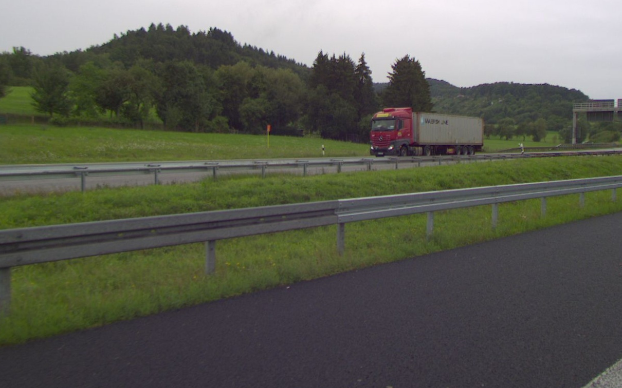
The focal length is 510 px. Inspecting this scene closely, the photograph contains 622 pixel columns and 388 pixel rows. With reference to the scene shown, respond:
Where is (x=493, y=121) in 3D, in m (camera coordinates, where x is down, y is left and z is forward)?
(-7.00, -18.13, 50.60)

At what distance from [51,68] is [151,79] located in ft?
44.0

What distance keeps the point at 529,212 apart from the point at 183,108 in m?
66.2

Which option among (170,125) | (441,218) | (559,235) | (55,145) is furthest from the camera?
(170,125)

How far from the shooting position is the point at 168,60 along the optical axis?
70.2 m

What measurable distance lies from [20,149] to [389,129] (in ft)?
82.7

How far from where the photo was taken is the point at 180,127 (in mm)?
71107

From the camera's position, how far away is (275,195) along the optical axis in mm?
10023

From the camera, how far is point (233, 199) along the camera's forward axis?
9343 millimetres

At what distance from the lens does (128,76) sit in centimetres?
6040

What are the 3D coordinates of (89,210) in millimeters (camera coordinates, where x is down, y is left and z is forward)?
(236, 3468, 7996)

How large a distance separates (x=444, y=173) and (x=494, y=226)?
5.74 metres

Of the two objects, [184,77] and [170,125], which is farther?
[184,77]

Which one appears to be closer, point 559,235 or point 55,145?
point 559,235

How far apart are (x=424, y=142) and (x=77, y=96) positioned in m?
39.8

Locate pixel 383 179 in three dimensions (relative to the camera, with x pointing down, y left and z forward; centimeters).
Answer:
(-37, -183, 1294)

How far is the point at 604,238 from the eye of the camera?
8.34 metres

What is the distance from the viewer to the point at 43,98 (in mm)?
53531

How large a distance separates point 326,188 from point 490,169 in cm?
773

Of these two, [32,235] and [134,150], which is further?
[134,150]

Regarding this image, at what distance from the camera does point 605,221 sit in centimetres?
1020

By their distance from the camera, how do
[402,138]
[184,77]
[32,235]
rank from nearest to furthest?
[32,235] → [402,138] → [184,77]

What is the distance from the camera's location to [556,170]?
19296 mm
